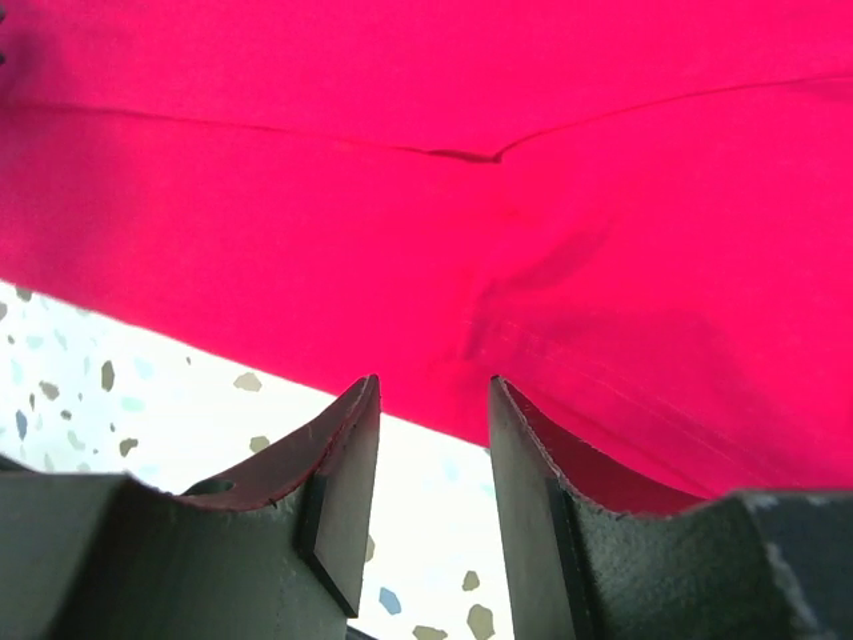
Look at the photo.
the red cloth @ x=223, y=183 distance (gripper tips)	19.9 cm
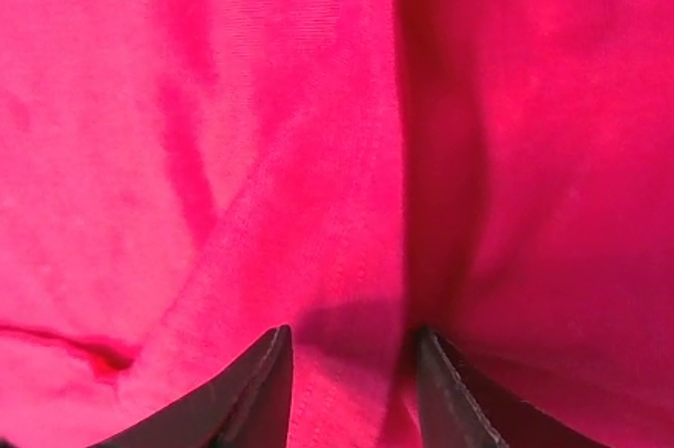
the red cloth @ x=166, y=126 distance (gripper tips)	7.7 cm
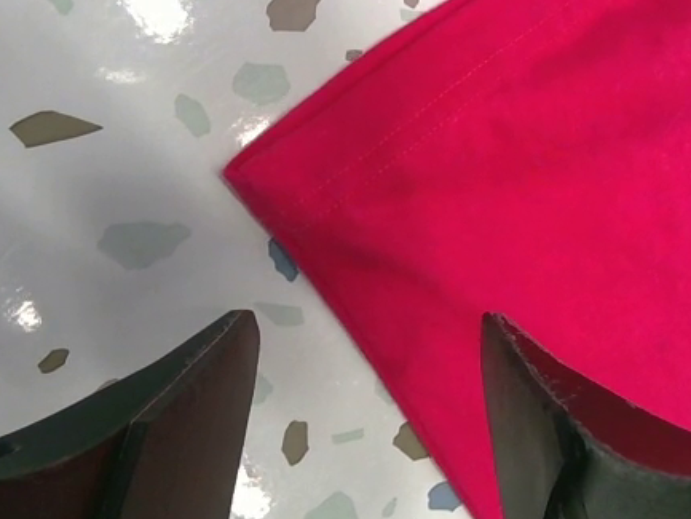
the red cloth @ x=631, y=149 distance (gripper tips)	12.6 cm
